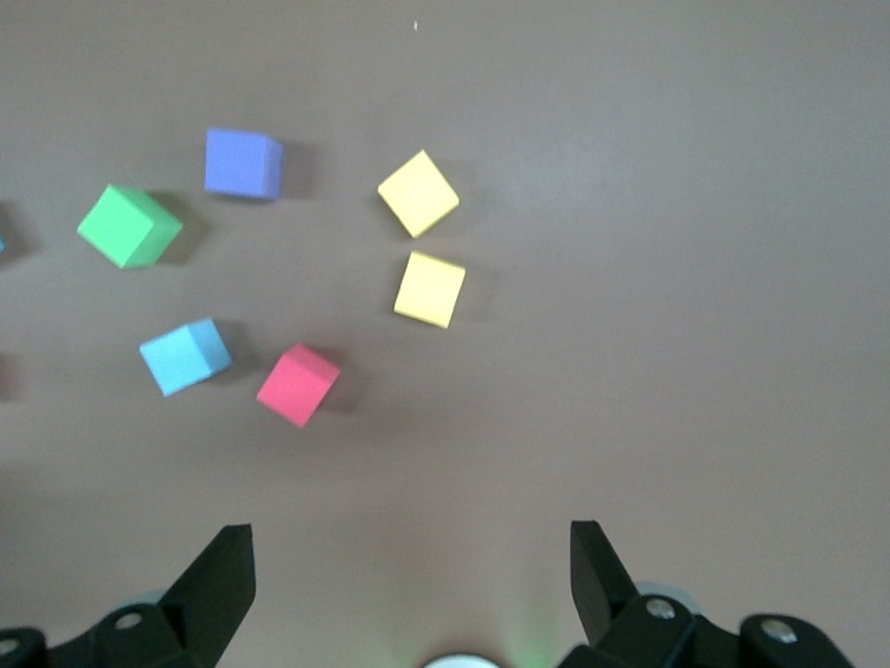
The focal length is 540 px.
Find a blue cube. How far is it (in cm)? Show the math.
Pixel: (189, 354)
Edge pixels: (152, 372), (220, 338)
Span in pixels = sqrt((220 - 152)**2 + (372 - 338)**2) = 76 px
Real span ~ 8.0 cm
Depth = focal length * real span / span in pixels = 540 * 8.0 / 76 = 56.8 cm
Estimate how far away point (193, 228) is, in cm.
61.8
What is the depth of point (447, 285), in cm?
56.6
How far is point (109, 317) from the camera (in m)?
0.634
